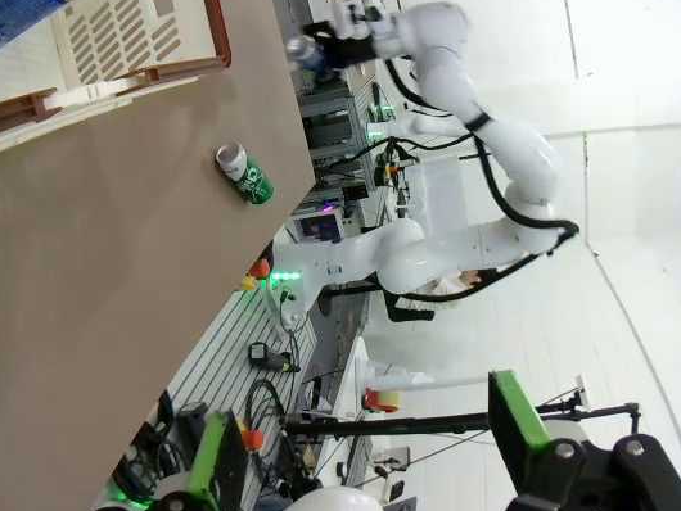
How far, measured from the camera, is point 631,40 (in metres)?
2.682

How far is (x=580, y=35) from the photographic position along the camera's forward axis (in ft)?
9.257

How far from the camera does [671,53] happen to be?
2625 mm

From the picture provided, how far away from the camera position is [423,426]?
3.435 feet

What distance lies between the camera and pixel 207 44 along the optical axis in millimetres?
401

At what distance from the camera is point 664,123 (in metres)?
2.886

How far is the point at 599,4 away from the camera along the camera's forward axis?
103.55 inches
